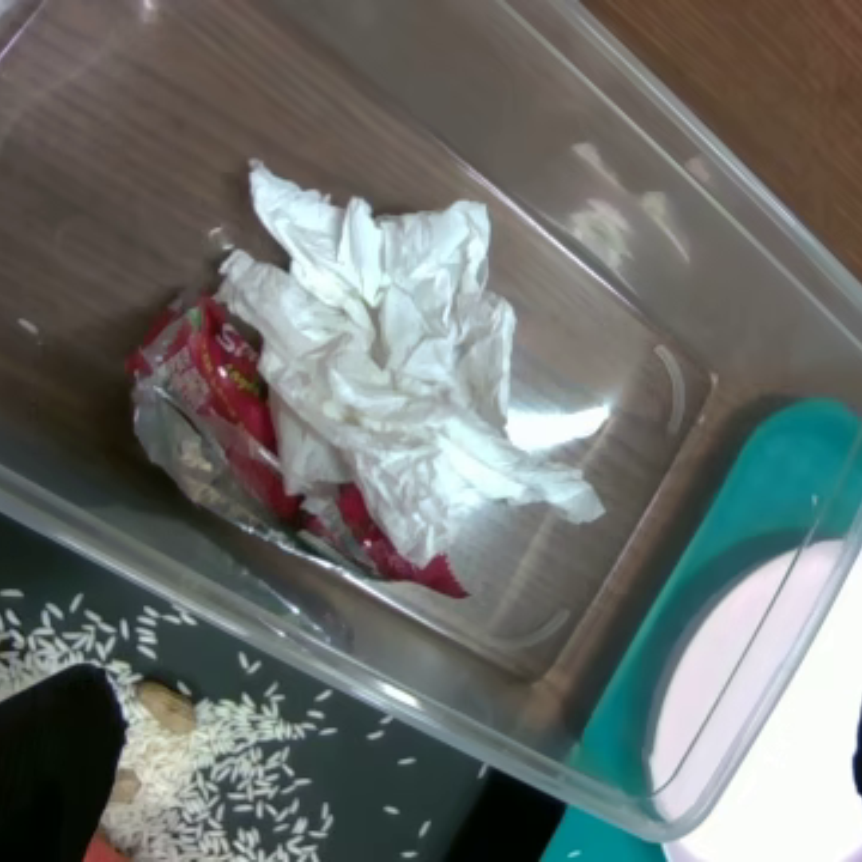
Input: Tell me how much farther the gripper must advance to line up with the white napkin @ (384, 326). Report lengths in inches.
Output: About 7 in
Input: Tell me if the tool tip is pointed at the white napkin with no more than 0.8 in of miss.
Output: No
